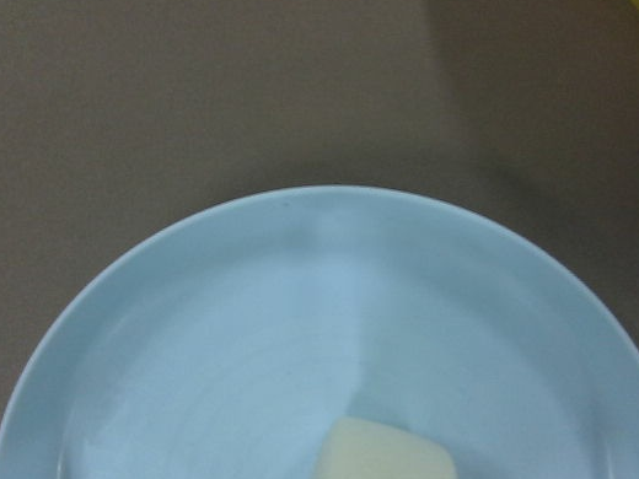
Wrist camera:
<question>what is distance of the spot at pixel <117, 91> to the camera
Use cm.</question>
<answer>16.7 cm</answer>
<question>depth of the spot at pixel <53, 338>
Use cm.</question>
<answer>14.6 cm</answer>
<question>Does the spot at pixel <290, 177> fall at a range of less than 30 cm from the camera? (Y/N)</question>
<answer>Y</answer>
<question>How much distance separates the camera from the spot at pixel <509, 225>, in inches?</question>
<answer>6.5 in</answer>
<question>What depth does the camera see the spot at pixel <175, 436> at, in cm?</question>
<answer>16.4 cm</answer>
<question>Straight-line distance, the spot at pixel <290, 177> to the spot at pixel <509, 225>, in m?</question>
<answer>0.065 m</answer>
